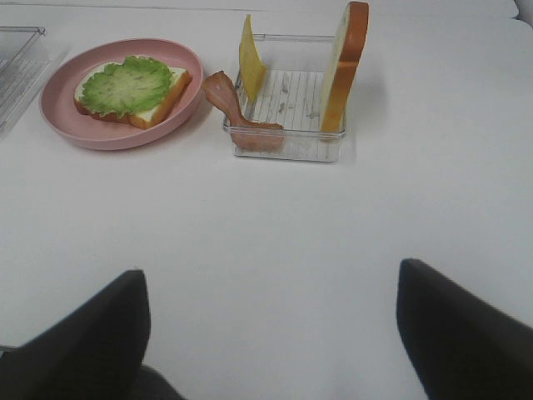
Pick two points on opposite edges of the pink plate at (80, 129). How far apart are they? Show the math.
True size ≈ 20.0 cm
Opposite edges: (44, 118), (203, 70)
Size in the image = √((203 - 44)² + (118 - 70)²) = 166 px
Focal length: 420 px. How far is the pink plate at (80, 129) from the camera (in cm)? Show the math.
Depth = focal length · true size / size in the image = 420 · 20.0 / 166 = 50.6 cm
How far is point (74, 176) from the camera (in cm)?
47.3
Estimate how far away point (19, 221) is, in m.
0.44
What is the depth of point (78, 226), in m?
0.43
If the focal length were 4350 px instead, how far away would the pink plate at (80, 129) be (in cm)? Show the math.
Depth = focal length · true size / size in the image = 4350 · 20.0 / 166 = 524.1 cm
